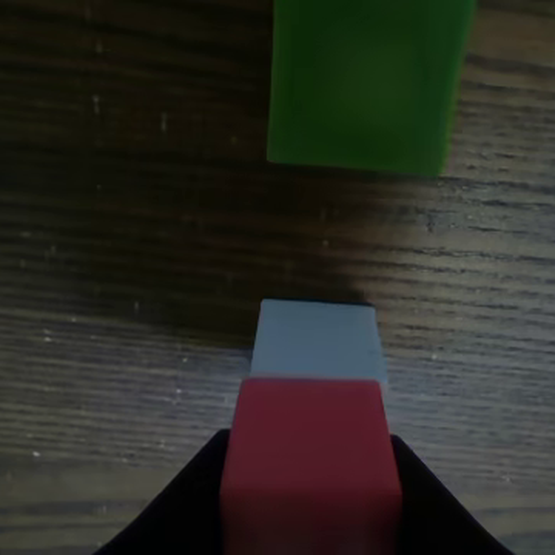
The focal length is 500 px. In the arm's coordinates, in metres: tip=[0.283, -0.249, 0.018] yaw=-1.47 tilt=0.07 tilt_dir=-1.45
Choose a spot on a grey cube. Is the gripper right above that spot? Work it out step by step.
Grey cube: pixel (316, 339)
Spot straight below the gripper: (302, 368)
Offset right in the image: about 0.003 m
Offset up in the image: about 0.018 m
Image right, in the arm's axes = (cos(yaw), sin(yaw)) = (cos(-1.47), sin(-1.47)) = (0.101, -0.995)
Image up, in the arm's axes = (-sin(yaw), cos(yaw)) = (0.995, 0.101)
Move = offset right * image right + offset up * image up = 0.003 * (0.101, -0.995) + 0.018 * (0.995, 0.101) = (0.018, -0.001) m
Goal = tip + move = (0.283, -0.249) + (0.018, -0.001) = (0.301, -0.250) m
Length of the move = sqrt(0.018^2 + (-0.001)^2) = 0.018 m
Lined up (within 0.02 m)? 0.018 < 0.02, so yes
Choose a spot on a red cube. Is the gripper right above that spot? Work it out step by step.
Red cube: pixel (312, 460)
Spot straight below the gripper: (302, 368)
Offset right in the image: about 0.002 m
Offset up in the image: about 0.016 m, after correcting for the viewing angle (in raw pixels, the point is below the landing spot)
Image right, in the arm's axes = (cos(yaw), sin(yaw)) = (cos(-1.47), sin(-1.47)) = (0.101, -0.995)
Image up, in the arm's axes = (-sin(yaw), cos(yaw)) = (0.995, 0.101)
Move = offset right * image right + offset up * image up = 0.002 * (0.101, -0.995) + 0.016 * (0.995, 0.101) = (0.016, 0.000) m
Goal = tip + move = (0.283, -0.249) + (0.016, 0.000) = (0.299, -0.249) m
Length of the move = sqrt(0.016^2 + 0.000^2) = 0.016 m
Lined up (within 0.02 m)? 0.016 < 0.02, so yes
